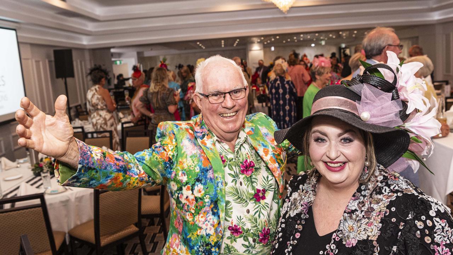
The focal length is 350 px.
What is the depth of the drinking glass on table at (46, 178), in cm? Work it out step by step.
Edge pixels: (44, 167), (48, 189)
Real span: about 20.3 cm
Apparent span = sqrt((48 - 44)^2 + (189 - 167)^2) = 22 px
Distance = focal length * real span / apparent span = 350 * 20.3 / 22 = 323.0 cm
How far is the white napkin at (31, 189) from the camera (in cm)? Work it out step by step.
Edge pixels: (16, 193), (43, 189)
Real span: about 24.1 cm
Apparent span = sqrt((43 - 16)^2 + (193 - 189)^2) = 27 px
Distance = focal length * real span / apparent span = 350 * 24.1 / 27 = 312.4 cm
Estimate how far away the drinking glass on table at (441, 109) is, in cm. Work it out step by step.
Edge pixels: (439, 95), (441, 124)
Real span: about 27.0 cm
Apparent span = sqrt((441 - 439)^2 + (124 - 95)^2) = 29 px
Distance = focal length * real span / apparent span = 350 * 27.0 / 29 = 325.9 cm
